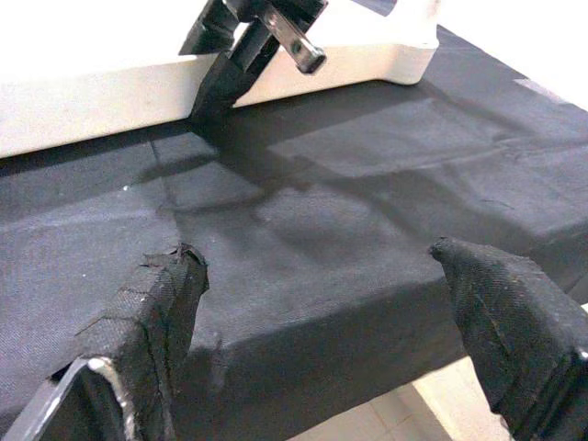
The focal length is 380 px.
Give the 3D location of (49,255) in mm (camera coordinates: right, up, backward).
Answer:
(-122, -17, -185)

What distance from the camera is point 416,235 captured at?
250 millimetres

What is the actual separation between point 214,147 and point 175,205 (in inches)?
2.38

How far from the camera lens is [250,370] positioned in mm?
186

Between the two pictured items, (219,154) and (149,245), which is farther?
(219,154)

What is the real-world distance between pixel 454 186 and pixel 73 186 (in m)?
0.27

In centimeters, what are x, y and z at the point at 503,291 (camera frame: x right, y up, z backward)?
(4.4, -1.5, -7.7)

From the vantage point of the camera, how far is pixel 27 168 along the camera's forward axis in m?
0.22

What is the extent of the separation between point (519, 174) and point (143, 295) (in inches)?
13.64

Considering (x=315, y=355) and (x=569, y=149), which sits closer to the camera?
(x=315, y=355)

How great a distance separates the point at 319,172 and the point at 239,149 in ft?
0.20

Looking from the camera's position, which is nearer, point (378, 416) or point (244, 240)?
point (244, 240)

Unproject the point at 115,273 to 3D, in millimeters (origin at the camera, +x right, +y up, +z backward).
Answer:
(-89, -26, -185)

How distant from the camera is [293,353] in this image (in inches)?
7.72

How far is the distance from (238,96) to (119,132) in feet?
0.28

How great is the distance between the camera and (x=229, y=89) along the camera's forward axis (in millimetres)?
249

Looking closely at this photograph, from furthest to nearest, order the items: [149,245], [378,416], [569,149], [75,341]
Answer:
1. [378,416]
2. [569,149]
3. [149,245]
4. [75,341]

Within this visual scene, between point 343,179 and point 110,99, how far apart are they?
0.531 feet

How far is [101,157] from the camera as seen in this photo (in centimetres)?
23.7

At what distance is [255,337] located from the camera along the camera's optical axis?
17.9cm

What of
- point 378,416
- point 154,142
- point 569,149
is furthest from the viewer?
point 378,416

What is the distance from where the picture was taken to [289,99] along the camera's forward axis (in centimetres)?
33.5

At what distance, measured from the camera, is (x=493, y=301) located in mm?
80
